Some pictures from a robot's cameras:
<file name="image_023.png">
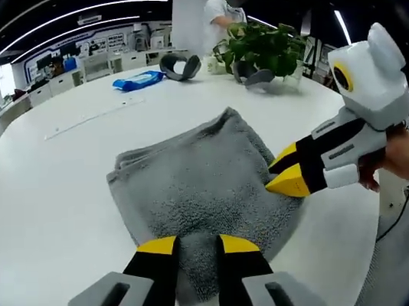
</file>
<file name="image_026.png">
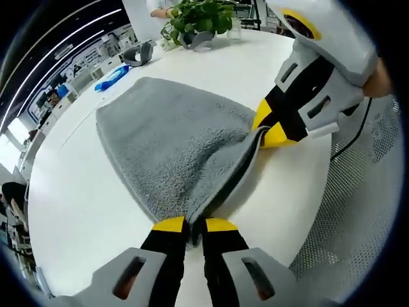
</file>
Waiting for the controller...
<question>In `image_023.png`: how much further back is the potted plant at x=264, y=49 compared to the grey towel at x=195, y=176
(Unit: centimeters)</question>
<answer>~32.6 centimetres</answer>
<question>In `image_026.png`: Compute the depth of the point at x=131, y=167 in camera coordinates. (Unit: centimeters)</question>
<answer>~15.3 centimetres</answer>
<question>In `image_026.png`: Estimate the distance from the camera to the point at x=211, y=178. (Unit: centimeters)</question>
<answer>~13.1 centimetres</answer>
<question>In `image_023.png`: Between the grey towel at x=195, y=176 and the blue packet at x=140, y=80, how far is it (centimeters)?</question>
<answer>~48.7 centimetres</answer>
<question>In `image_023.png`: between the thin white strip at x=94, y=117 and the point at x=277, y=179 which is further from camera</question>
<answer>The thin white strip at x=94, y=117</answer>
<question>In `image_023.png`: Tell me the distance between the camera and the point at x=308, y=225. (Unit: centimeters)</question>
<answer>~14.5 centimetres</answer>
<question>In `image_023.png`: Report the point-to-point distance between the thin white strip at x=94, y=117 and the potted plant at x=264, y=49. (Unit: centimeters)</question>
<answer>~58.5 centimetres</answer>
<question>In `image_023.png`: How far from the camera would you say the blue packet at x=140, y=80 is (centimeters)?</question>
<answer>~49.1 centimetres</answer>
